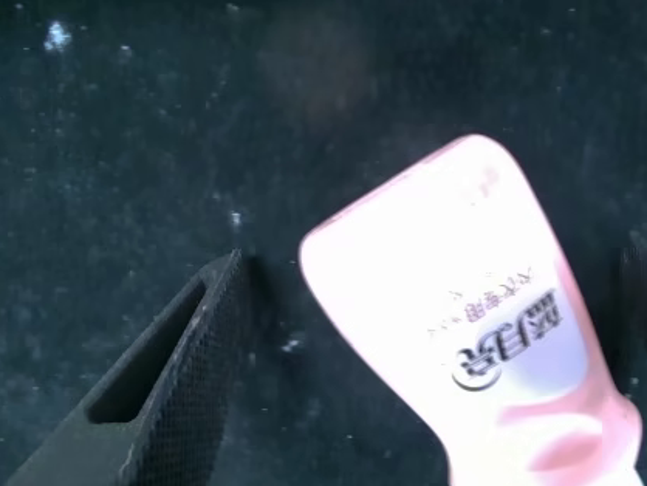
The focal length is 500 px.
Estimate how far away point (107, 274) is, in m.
0.120
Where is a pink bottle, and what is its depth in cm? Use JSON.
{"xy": [437, 268], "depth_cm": 10.3}
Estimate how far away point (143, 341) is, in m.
0.089
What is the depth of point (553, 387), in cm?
11.4
